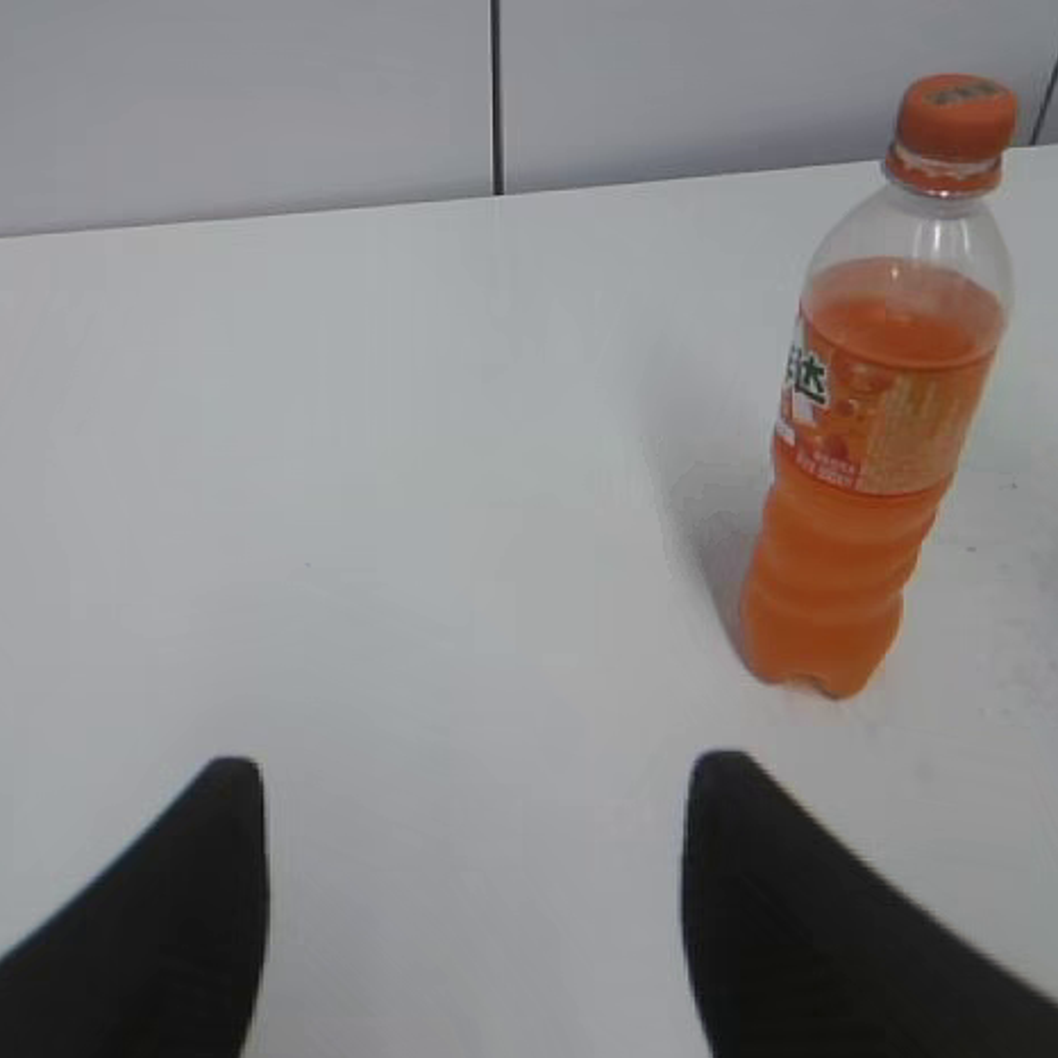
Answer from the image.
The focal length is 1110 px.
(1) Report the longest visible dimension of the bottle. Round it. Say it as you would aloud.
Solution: twenty-two centimetres
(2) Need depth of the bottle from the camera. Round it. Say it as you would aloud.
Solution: thirty-five centimetres
